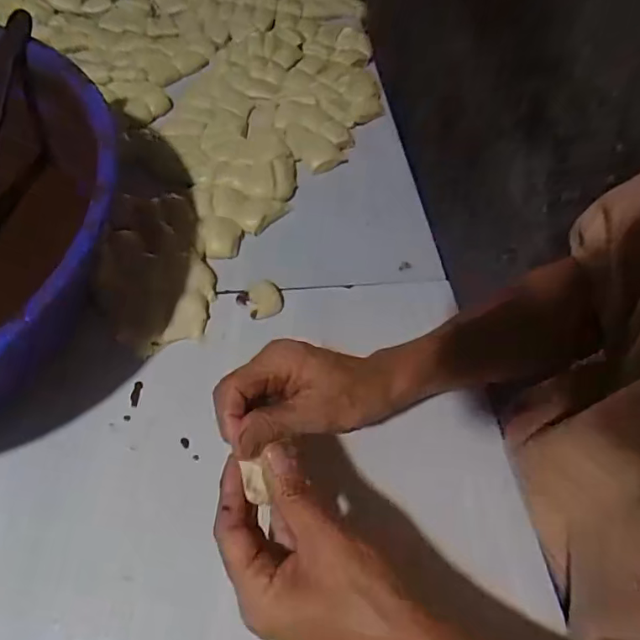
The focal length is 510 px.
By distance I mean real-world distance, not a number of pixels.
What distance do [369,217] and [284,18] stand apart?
0.343 metres

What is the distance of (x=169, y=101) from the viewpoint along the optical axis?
0.617m

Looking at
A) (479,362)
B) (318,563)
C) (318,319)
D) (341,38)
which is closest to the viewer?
(318,563)

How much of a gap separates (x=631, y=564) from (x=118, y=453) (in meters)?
0.357

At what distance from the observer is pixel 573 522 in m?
0.363

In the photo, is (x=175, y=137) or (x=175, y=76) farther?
(x=175, y=76)

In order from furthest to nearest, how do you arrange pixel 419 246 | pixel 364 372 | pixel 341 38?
pixel 341 38
pixel 419 246
pixel 364 372

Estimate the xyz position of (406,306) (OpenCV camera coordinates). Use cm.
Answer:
(8.3, -1.4, 51.5)

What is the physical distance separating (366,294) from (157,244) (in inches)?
8.44

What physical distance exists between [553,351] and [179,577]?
0.329 meters

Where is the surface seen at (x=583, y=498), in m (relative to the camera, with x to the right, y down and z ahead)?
(0.168, 0.115, 0.357)

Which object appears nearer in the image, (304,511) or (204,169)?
(304,511)

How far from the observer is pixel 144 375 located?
0.437 m

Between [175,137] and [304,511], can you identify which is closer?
[304,511]

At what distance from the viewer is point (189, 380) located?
449 mm

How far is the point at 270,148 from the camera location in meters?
0.575

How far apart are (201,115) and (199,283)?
0.251m

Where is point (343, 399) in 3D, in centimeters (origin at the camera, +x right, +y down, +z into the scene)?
(1.3, 4.9, 32.3)

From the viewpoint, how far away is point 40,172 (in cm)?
53.0

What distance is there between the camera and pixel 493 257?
3.404ft

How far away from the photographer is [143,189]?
1.736 feet

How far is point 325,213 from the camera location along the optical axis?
63.9 centimetres

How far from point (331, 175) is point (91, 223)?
0.344m
